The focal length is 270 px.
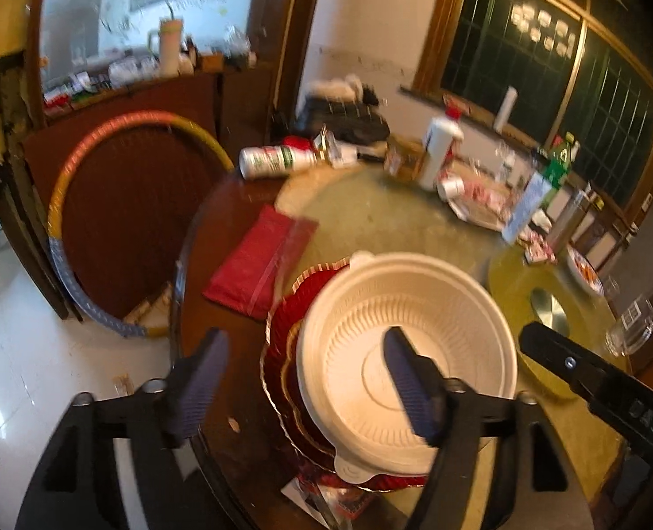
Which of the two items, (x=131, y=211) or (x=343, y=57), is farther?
(x=343, y=57)

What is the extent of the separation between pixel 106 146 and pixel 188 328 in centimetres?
85.7

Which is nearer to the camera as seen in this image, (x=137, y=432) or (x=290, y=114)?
(x=137, y=432)

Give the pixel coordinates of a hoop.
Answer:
[75, 217]

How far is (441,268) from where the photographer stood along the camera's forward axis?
0.642ft

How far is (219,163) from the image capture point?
45.72 inches

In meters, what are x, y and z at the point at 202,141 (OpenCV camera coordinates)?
(-0.519, -0.526, 0.990)

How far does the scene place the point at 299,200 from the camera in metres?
0.46

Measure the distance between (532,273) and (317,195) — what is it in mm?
466

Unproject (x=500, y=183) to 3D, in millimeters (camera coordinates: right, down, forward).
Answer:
(676, -307, 867)

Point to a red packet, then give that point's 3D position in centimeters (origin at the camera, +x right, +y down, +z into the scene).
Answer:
[256,266], at (-8.3, 0.1, 31.7)

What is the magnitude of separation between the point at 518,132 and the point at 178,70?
192.8cm

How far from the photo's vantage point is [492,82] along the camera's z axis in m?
1.24

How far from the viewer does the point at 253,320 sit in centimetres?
28.2

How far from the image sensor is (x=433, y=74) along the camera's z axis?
133.8cm

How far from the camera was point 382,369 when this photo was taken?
7.38 inches

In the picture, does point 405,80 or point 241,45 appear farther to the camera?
point 405,80

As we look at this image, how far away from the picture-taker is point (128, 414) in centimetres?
5.4

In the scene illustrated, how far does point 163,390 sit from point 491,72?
6.794 feet
